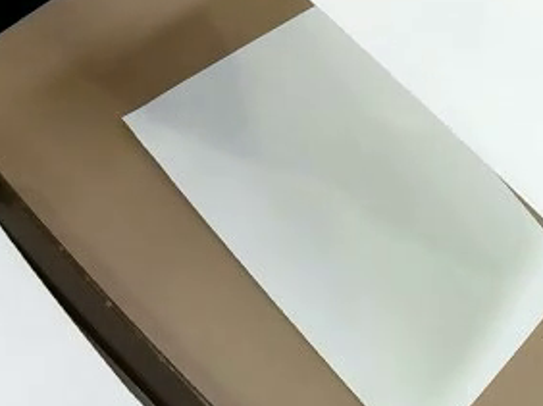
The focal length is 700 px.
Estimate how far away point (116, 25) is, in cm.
46.0
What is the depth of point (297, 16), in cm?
51.8
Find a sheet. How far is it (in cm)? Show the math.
Location: (382, 237)
Edges: (229, 59), (498, 368)
Size in the image = sqrt((498 - 229)^2 + (368 - 59)^2) = 410 px
Real size: about 29.0 cm
Distance = focal length * real size / size in the image = 700 * 29.0 / 410 = 49.5 cm
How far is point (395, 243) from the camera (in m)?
0.48
